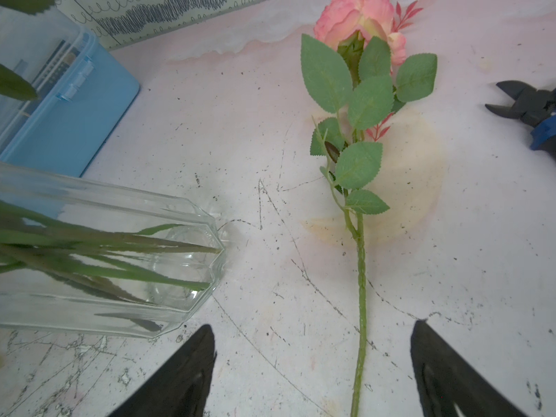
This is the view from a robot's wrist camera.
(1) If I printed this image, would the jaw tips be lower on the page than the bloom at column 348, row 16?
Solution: yes
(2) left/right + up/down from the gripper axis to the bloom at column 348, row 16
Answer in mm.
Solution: right 27mm, then up 126mm
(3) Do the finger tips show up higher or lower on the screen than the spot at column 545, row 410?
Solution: higher
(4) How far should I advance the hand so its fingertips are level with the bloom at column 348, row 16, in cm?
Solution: around 14.9cm
